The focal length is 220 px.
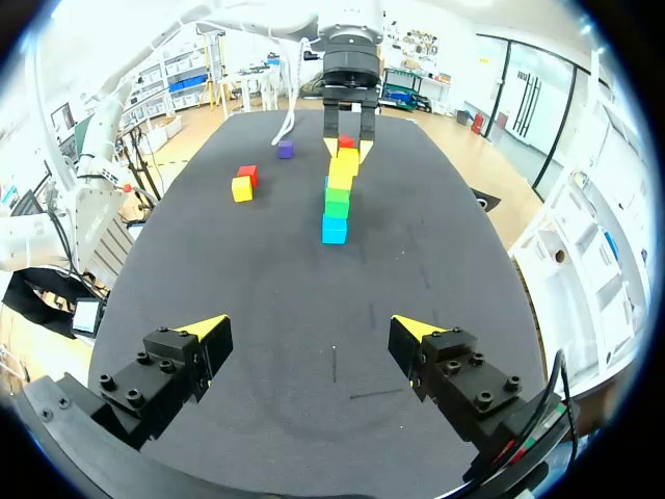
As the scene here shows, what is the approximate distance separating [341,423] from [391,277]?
186 mm

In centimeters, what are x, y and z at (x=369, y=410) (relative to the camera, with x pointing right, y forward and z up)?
(5.1, 16.7, -16.7)

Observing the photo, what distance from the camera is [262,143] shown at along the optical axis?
0.493m

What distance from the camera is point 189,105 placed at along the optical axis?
334.4 centimetres

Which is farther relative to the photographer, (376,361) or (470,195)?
(470,195)

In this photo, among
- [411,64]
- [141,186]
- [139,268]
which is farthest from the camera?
[411,64]

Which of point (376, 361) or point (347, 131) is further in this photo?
point (347, 131)

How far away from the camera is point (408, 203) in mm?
365

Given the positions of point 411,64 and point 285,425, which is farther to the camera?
point 411,64

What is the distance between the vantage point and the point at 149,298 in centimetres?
23.0

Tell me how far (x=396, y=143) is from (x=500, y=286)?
1.429 feet

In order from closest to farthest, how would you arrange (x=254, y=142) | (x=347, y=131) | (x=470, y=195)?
(x=470, y=195) < (x=254, y=142) < (x=347, y=131)

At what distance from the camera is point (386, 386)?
18.4cm

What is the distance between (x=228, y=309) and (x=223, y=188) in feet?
0.788

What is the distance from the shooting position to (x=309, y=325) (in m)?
0.228

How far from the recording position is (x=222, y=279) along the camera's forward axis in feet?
0.852

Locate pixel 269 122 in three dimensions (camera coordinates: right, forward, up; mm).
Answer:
(-150, 594, 371)

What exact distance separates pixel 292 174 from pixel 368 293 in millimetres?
269

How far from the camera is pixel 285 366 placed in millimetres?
198

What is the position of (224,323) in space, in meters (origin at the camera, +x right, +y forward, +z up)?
(-0.044, 0.093, -0.039)

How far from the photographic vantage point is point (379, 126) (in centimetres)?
60.3

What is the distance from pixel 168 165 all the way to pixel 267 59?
2.048 meters

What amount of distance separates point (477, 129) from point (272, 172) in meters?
4.728
